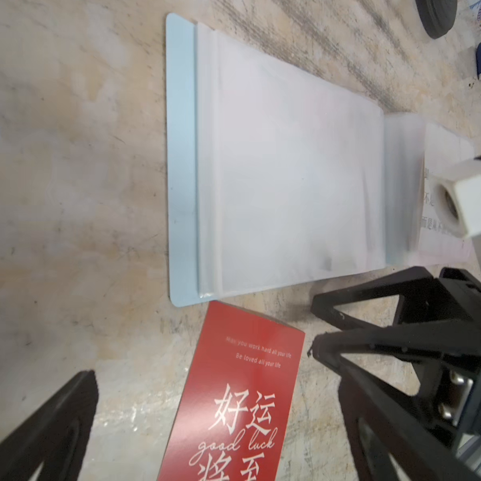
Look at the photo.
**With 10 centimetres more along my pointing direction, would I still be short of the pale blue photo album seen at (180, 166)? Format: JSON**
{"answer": false}

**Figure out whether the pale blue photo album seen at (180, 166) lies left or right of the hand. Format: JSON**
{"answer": "left"}

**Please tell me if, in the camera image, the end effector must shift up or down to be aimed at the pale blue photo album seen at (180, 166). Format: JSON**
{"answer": "up"}

